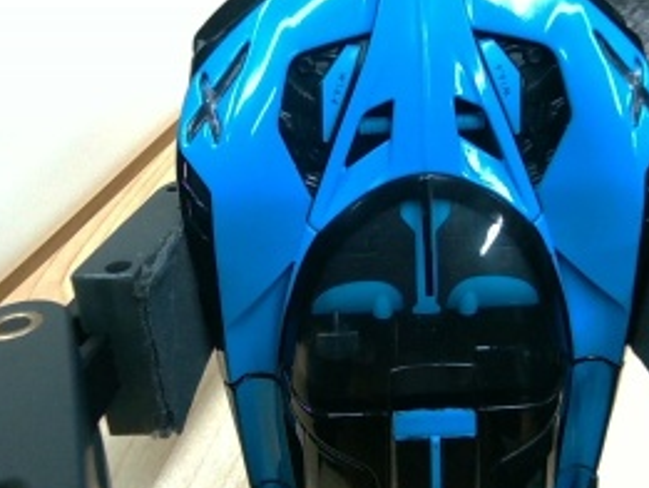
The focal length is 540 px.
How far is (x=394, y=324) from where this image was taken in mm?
77

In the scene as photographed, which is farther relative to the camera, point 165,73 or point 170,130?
point 170,130

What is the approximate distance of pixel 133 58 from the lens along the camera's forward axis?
0.659 ft

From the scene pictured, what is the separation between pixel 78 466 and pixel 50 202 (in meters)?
0.16

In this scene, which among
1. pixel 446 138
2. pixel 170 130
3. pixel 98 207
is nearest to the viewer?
pixel 446 138

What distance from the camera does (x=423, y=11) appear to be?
0.07 metres

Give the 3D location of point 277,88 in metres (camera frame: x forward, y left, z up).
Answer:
(0.072, 0.006, 0.021)

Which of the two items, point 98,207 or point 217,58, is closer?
point 217,58

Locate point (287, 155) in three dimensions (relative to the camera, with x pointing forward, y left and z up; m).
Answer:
(0.075, 0.005, 0.012)

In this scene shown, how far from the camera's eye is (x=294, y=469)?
9.1cm

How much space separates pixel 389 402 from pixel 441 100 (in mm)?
43

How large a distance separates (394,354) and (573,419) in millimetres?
32

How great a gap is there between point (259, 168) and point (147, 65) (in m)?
0.16

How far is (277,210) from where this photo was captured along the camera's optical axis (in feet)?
0.25

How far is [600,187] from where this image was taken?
71 millimetres

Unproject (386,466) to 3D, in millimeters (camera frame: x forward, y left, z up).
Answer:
(82, -10, -33)

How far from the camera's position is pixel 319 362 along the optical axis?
8.0 centimetres

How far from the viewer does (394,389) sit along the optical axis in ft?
0.26

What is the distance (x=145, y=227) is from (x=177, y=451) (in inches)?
3.74

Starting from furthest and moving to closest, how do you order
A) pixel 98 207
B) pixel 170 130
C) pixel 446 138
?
1. pixel 170 130
2. pixel 98 207
3. pixel 446 138

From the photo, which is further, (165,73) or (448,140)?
(165,73)

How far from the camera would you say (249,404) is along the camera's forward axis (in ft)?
0.29
